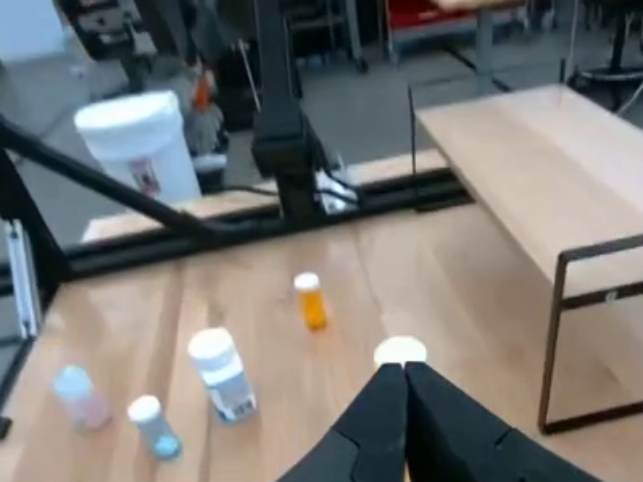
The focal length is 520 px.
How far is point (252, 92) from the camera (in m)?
3.492
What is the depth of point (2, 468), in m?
0.488
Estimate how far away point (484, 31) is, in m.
2.722
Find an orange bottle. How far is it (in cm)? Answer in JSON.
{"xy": [306, 281], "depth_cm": 55.3}
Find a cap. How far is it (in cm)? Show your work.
Position in the image: (210, 347)
Edge pixels: (191, 359), (232, 338)
Size in pixels = √((232 - 191)² + (359 - 338)²) = 46 px
Physical size ≈ 3.8 cm
Distance from the camera = focal length × physical size / size in pixels = 520 × 3.8 / 46 = 43.0 cm
